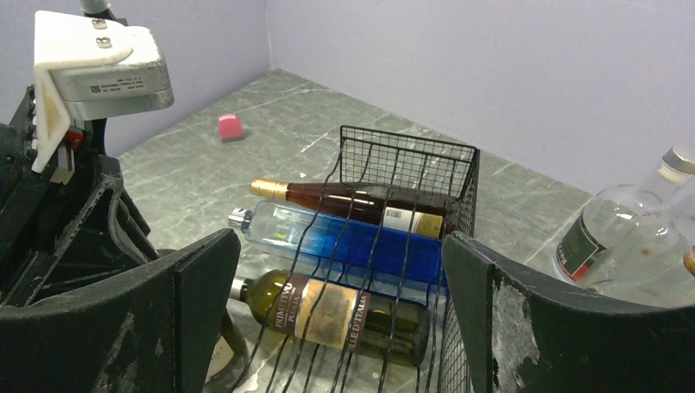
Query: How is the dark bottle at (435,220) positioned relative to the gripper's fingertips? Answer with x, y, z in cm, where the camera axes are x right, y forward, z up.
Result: [11.9, 34.5, -1.7]
